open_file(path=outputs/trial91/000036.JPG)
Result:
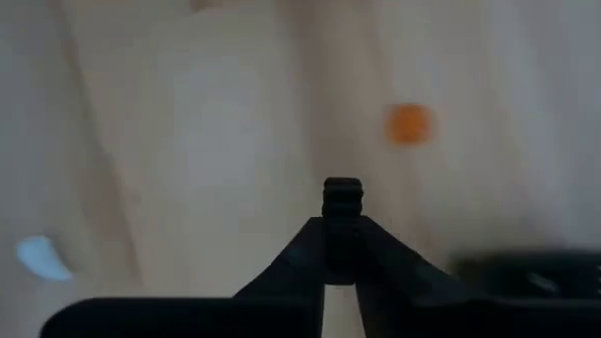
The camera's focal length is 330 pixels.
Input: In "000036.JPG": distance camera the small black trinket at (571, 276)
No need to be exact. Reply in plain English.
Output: In camera coordinates, the small black trinket at (571, 276) has a depth of 19cm.
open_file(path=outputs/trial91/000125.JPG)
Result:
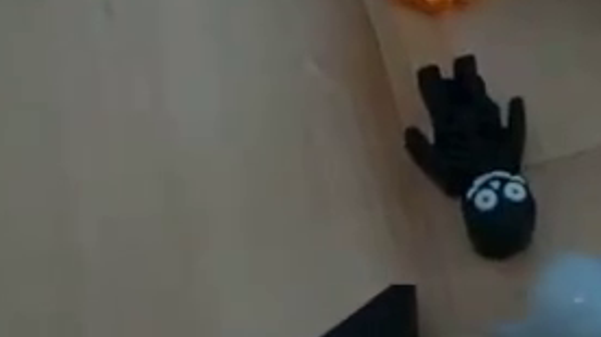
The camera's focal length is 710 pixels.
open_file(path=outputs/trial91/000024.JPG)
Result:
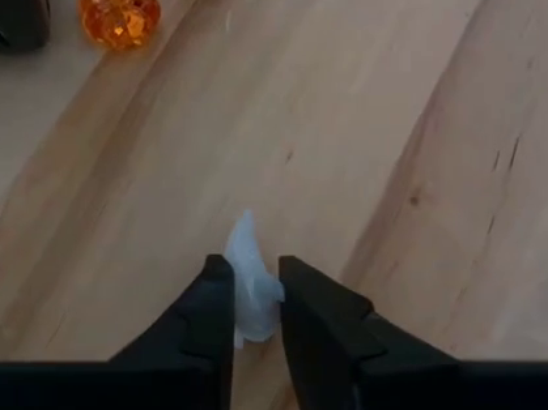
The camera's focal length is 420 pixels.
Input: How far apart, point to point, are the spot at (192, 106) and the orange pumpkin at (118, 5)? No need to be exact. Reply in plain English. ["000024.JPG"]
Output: The actual distance between the spot at (192, 106) and the orange pumpkin at (118, 5) is close to 4cm.
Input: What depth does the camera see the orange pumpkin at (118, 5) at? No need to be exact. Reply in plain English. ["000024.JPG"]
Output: The camera is separated from the orange pumpkin at (118, 5) by 12cm.
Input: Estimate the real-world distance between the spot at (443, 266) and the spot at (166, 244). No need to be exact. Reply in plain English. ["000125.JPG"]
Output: Measured point to point, the spot at (443, 266) and the spot at (166, 244) are 4cm apart.
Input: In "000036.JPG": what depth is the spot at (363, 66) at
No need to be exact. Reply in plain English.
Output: The estimated depth of the spot at (363, 66) from the camera is 19cm.
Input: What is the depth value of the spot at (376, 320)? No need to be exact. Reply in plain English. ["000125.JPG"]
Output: The camera sees the spot at (376, 320) at a depth of 9cm.
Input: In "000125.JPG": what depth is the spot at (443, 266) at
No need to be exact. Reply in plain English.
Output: In camera coordinates, the spot at (443, 266) has a depth of 11cm.
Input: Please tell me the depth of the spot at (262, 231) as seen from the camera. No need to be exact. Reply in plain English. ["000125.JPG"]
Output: The z-distance from the camera to the spot at (262, 231) is 12cm.
